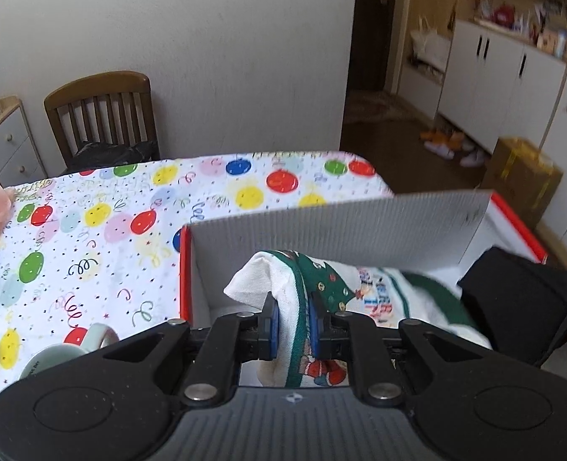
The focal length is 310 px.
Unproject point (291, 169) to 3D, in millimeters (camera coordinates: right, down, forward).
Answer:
(11, -87, 448)

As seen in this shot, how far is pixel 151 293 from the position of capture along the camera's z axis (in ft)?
0.963

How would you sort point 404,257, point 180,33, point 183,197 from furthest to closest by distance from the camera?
1. point 180,33
2. point 183,197
3. point 404,257

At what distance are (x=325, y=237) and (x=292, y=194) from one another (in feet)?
0.555

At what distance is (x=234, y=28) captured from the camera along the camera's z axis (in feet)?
2.902

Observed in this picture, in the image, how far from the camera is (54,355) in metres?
0.167

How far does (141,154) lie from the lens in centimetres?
93.6

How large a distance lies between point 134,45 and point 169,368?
3.625ft

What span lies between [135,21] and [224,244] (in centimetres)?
98.4

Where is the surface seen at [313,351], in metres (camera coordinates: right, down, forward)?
(0.011, 0.043, 0.106)

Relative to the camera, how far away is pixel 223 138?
45.82 inches

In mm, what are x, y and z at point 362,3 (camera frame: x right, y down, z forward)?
(663, -1945, 2119)

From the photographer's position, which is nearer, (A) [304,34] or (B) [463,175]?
(A) [304,34]

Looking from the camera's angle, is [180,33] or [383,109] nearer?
[180,33]

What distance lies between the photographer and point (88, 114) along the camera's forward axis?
3.067 feet

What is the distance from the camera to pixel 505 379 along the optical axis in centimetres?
5.2

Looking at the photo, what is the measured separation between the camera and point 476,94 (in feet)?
5.522

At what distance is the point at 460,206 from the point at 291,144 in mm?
1058

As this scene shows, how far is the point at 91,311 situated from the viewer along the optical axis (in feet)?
0.890

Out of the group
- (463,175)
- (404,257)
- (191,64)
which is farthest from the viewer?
(463,175)

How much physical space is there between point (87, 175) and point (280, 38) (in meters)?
0.820

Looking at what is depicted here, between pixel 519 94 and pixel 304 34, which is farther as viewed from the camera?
pixel 519 94

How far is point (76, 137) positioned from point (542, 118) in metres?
2.247
